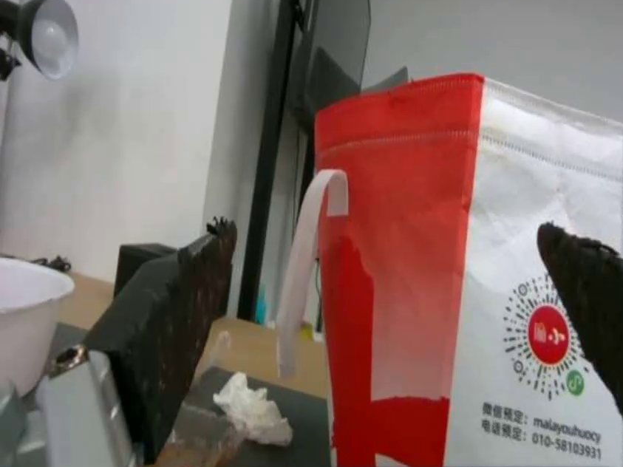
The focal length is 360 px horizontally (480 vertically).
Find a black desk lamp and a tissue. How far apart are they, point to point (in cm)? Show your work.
Black desk lamp: pixel (41, 24), depth ≈ 71.3 cm
Tissue: pixel (255, 416), depth ≈ 44.4 cm
Offset in the image plane ≈ 69.7 cm
Depth offset = 71.3 - 44.4 = 26.9 cm
Straight-line distance = √(offset in the image plane² + depth offset²) = √(69.7² + 26.9²) = 74.7 cm
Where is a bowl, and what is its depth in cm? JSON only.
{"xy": [33, 288], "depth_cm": 48.7}
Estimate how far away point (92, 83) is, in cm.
89.7
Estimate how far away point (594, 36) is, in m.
2.07
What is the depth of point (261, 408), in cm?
45.0
